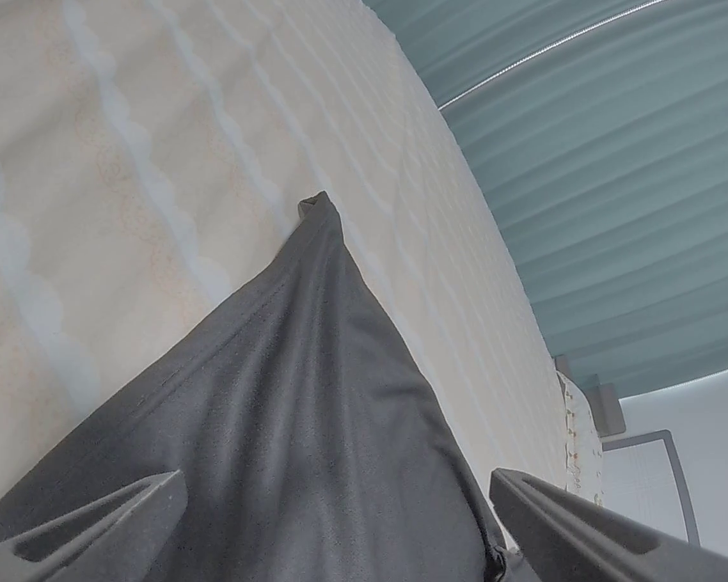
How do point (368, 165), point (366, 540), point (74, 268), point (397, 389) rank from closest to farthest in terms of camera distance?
point (74, 268) < point (366, 540) < point (397, 389) < point (368, 165)

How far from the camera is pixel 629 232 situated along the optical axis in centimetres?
123.5

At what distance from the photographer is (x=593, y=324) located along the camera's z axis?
58.47 inches

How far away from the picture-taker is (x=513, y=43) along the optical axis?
1101 mm

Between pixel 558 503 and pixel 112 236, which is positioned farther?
pixel 112 236

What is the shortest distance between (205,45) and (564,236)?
5.036 ft

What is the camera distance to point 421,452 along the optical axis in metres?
0.245

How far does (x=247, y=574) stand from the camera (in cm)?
10.8

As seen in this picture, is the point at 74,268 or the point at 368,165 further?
the point at 368,165

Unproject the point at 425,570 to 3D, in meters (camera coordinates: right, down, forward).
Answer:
(0.050, 0.207, 0.198)

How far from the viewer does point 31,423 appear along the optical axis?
0.074 metres

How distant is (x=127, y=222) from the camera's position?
0.129 m

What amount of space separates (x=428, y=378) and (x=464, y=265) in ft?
1.000

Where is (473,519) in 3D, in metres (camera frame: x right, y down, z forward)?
(0.111, 0.219, 0.274)

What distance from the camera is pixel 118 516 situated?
52mm

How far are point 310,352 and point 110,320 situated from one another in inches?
4.25

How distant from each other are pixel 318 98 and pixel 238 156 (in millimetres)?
182

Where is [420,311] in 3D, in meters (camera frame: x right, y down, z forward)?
(0.060, 0.021, 0.349)

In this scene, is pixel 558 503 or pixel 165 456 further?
pixel 165 456

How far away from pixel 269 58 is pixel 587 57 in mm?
1392

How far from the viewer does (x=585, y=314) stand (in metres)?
1.482

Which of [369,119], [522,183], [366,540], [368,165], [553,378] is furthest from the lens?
[522,183]

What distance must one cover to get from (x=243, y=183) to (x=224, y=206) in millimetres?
26
